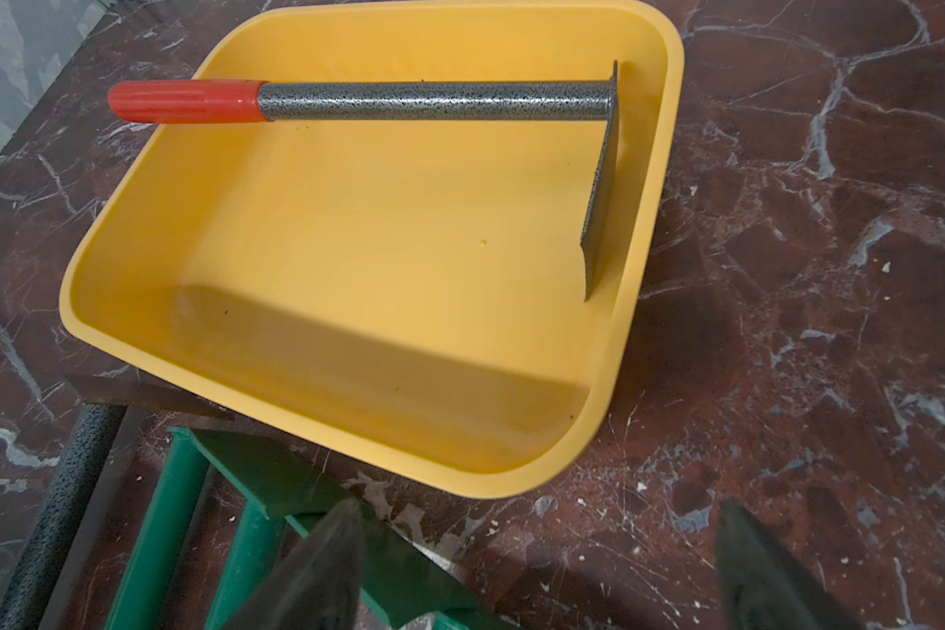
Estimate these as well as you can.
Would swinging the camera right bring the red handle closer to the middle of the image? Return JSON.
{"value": "no"}
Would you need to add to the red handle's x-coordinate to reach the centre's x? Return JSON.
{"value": "yes"}
